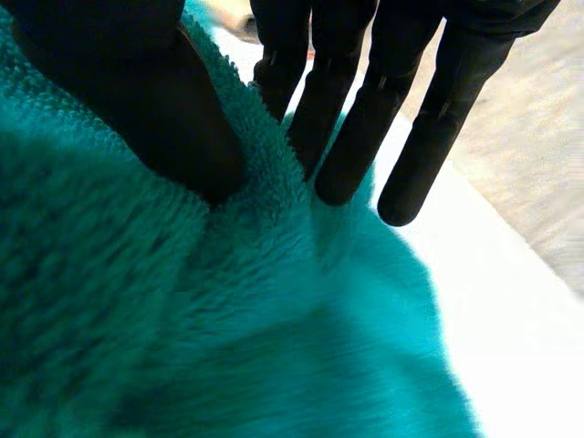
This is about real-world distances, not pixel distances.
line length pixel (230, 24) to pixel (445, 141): 13.6 in
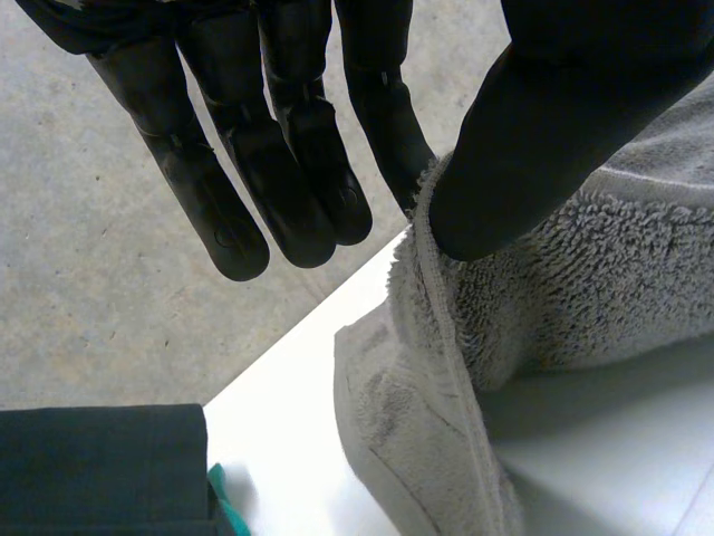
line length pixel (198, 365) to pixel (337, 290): 8.8 in
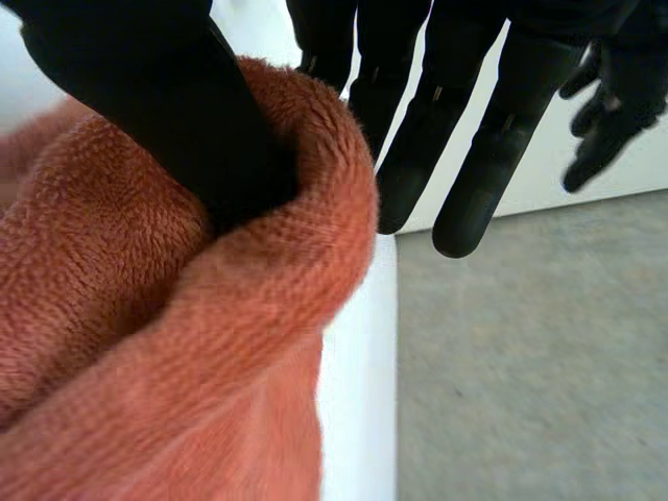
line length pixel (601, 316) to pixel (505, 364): 6.6 in
